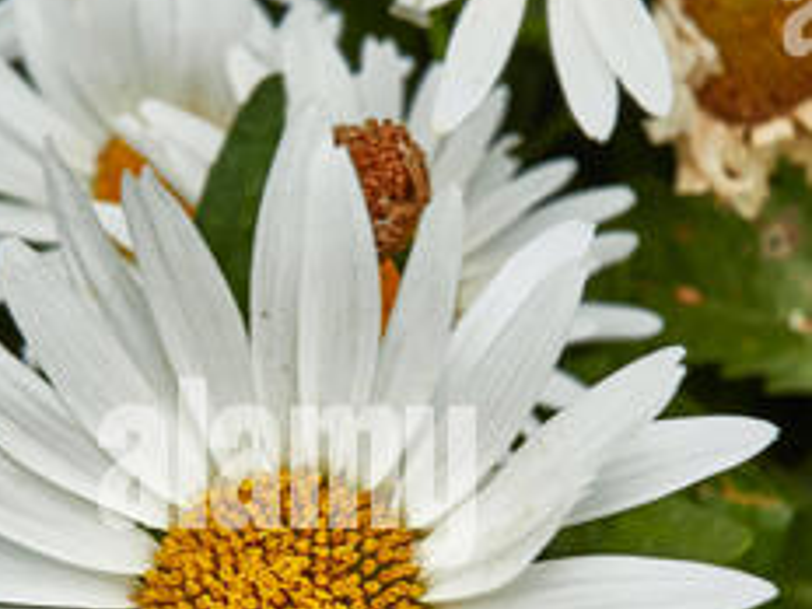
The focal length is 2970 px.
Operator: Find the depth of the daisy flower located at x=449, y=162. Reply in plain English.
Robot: Looking through the camera, the daisy flower located at x=449, y=162 is about 11.1 inches away.
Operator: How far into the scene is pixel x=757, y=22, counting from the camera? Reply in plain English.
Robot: The image puts pixel x=757, y=22 at a depth of 11.7 inches.
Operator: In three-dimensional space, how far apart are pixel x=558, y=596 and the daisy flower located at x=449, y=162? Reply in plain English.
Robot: A straight line from pixel x=558, y=596 to the daisy flower located at x=449, y=162 would be 2.3 inches long.
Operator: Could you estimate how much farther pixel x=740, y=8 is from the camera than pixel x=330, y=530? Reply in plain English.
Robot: The distance from the camera to pixel x=740, y=8 exceeds that to pixel x=330, y=530 by 1.9 inches.
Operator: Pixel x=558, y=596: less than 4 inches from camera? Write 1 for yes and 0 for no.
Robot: 0
